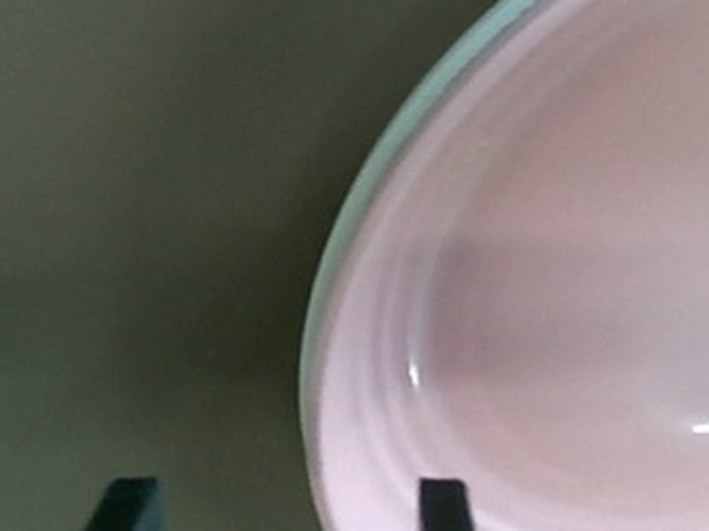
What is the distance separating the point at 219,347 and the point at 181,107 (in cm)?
5.5

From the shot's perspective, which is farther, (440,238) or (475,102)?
(440,238)

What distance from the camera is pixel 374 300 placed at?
20.2 cm

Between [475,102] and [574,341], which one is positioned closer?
[475,102]

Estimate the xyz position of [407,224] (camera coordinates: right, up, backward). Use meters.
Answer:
(0.010, 0.008, -0.195)

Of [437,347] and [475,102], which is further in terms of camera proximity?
[437,347]

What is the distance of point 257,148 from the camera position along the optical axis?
19.6cm

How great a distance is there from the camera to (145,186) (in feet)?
0.643

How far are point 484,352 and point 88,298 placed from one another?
0.080 m

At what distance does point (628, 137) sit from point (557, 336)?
46mm

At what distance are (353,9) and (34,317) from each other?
0.086 meters

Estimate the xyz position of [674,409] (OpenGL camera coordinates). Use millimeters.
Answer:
(72, -32, -242)

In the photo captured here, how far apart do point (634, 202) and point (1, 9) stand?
0.124 metres

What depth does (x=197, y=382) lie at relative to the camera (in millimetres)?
223

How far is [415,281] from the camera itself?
20.5cm

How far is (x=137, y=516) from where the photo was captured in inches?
6.05

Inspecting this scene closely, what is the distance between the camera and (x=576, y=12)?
0.175 metres

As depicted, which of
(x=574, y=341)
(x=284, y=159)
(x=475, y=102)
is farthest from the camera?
(x=574, y=341)

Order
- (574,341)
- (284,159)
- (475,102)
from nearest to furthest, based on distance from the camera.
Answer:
(475,102), (284,159), (574,341)

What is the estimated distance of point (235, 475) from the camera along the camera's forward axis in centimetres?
24.0

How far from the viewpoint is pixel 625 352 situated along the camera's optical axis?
0.755ft

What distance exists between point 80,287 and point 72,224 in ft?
0.046

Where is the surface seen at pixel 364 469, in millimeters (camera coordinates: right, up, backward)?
(2, -41, -222)
